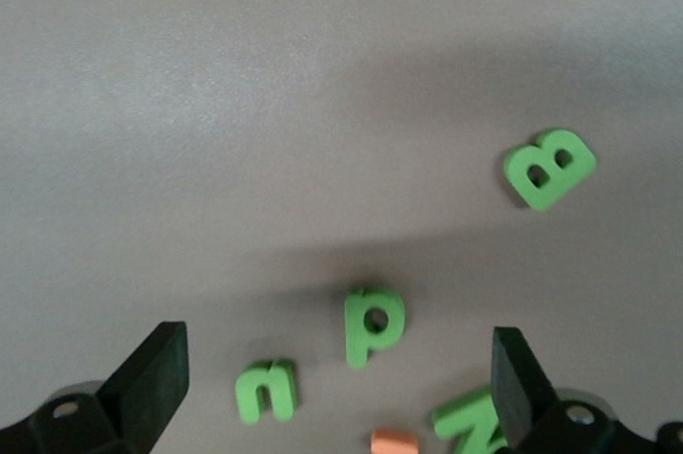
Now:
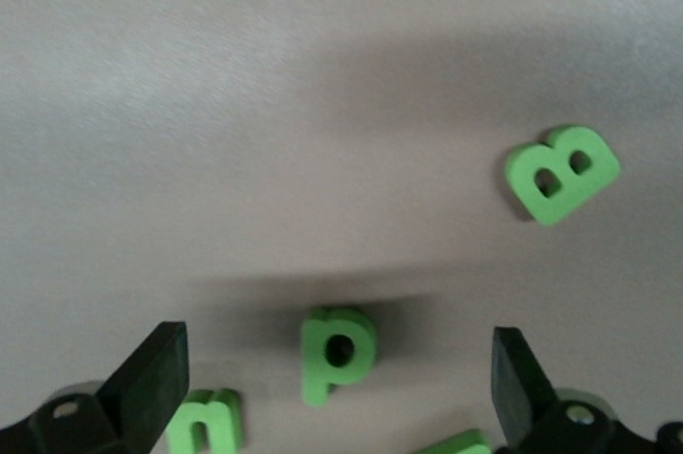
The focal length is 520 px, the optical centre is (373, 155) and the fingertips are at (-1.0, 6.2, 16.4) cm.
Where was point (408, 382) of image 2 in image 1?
[433, 344]
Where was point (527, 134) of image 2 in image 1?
[520, 137]
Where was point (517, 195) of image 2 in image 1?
[514, 187]
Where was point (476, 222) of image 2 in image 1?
[481, 209]
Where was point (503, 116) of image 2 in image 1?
[500, 122]
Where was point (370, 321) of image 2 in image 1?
[399, 294]
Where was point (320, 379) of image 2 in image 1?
[360, 346]
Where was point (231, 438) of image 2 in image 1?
[290, 399]
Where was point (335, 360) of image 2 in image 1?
[373, 329]
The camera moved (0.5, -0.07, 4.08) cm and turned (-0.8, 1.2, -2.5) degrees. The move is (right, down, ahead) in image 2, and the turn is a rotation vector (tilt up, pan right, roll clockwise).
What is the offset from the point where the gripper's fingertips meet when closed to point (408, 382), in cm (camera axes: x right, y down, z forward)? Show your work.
Match in image 1: (433, 344)
Lens distortion: small
Without the rotation = (433, 344) rotated by (0.8, -1.2, 2.5) degrees = (414, 338)
Disparity in y = 338 − 382 = -44 px
Pixels from centre = 338 − 155 = 183 px
Depth = (focal length × move down − pixels from centre × move ahead) ÷ disparity = (520 × (-0.07) − 183 × 4.08) ÷ (-44) = (-36.4 − 746.64) ÷ (-44) = -783.04 ÷ (-44) = 17.8 cm
Right of the camera = (x − centre x) × depth ÷ focal length = (408 − 373) × 17.8 ÷ 520 = 1.2 cm
Down from the camera = (y − centre y) × depth ÷ focal length = (382 − 155) × 17.8 ÷ 520 = 7.8 cm
From the fingertips = (right, down, depth) − fingertips = (1.2, 7.8, 17.8) − (-1.0, 6.2, 16.4) = (2.2, 1.6, 1.4) cm
Between the fingers? maybe
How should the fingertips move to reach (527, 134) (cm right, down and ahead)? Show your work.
Match in image 1: (520, 137)
Lens distortion: small
Without the rotation = (520, 137) rotated by (0.8, -1.2, 2.5) degrees = (509, 136)
Disparity in x = 509 − 527 = -18 px
Pixels from centre = 509 − 373 = 136 px
Depth = (focal length × move right − pixels from centre × move ahead) ÷ disparity = (520 × 0.5 − 136 × 4.08) ÷ (-18) = (260 − 554.88) ÷ (-18) = -294.88 ÷ (-18) = 16.4 cm
Right of the camera = (x − centre x) × depth ÷ focal length = (527 − 373) × 16.4 ÷ 520 = 4.9 cm
Down from the camera = (y − centre y) × depth ÷ focal length = (134 − 155) × 16.4 ÷ 520 = -0.7 cm
From the fingertips = (right, down, depth) − fingertips = (4.9, -0.7, 16.4) − (-1.0, 6.2, 16.4) = (5.9, -6.9, 0.0) cm
Between the fingers? no
